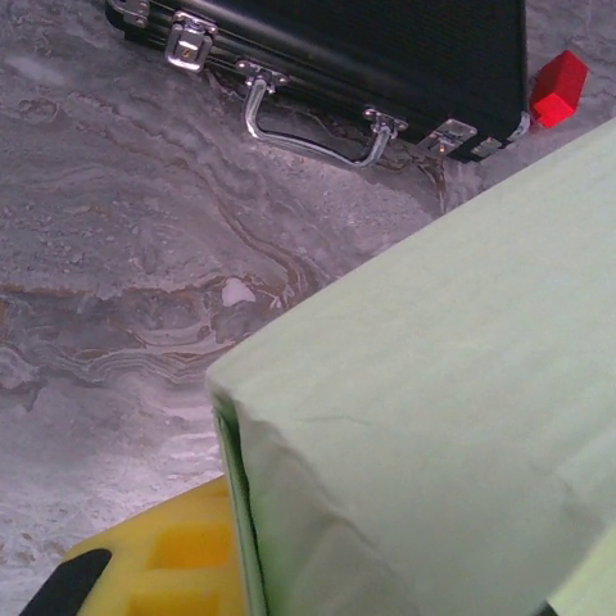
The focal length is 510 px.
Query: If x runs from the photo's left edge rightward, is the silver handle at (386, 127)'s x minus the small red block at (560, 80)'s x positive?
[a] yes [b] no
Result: b
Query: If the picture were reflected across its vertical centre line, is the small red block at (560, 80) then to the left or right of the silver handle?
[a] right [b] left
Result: b
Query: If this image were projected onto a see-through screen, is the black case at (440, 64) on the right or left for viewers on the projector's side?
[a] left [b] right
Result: b
